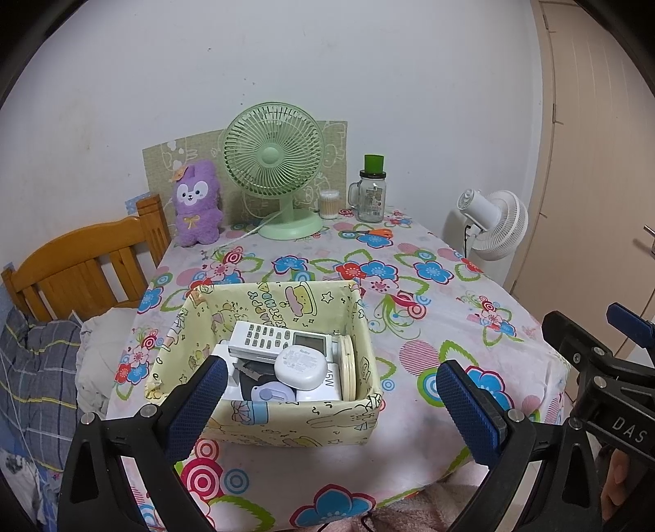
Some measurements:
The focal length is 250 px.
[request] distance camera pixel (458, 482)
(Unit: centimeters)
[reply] roughly 17.0 cm
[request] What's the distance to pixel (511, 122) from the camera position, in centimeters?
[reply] roughly 71.9 cm
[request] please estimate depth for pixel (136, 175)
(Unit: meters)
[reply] roughly 0.506 m
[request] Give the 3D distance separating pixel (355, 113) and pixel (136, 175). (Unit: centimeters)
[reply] roughly 66.1 cm
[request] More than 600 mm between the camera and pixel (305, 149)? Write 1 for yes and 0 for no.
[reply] 0
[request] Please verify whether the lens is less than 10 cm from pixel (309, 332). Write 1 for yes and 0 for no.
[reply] 0
